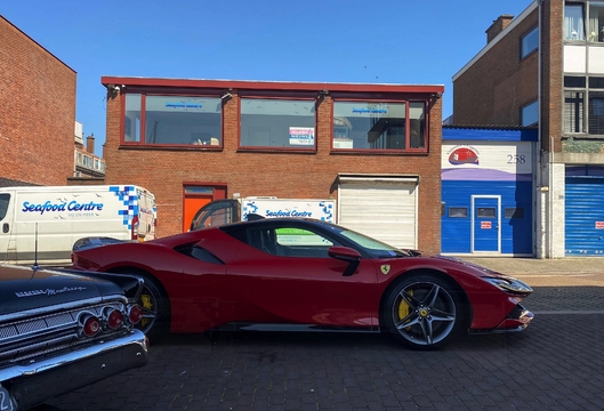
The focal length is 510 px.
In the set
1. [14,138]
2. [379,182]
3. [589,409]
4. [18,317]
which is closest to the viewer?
[18,317]

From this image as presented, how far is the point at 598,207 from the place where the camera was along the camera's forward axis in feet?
55.8

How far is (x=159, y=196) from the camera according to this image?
1645 centimetres

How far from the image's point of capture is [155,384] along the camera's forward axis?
162 inches

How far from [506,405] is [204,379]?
2317mm

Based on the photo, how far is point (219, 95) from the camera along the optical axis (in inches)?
655

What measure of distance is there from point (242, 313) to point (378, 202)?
12.0m

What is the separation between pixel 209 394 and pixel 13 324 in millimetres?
1641

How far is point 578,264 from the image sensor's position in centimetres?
1526

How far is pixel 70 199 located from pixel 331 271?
26.9 ft

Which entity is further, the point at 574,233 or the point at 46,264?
the point at 574,233

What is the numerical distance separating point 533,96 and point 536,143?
6.23 ft

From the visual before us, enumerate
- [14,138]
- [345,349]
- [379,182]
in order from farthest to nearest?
[14,138], [379,182], [345,349]

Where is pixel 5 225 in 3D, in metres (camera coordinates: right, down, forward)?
(-6.30, 0.42, 11.05)

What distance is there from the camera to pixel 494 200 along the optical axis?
1726 centimetres

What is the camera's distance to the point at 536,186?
1714 cm

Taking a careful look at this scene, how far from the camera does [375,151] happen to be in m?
16.7

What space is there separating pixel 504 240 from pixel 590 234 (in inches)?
114

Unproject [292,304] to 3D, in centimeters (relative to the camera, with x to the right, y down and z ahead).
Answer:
(-9, 95, 491)

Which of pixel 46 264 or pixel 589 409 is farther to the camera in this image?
pixel 46 264

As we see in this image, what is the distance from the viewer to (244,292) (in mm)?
4965

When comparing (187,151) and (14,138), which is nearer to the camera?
(187,151)

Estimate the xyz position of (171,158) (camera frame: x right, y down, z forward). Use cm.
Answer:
(-419, -153, 1652)
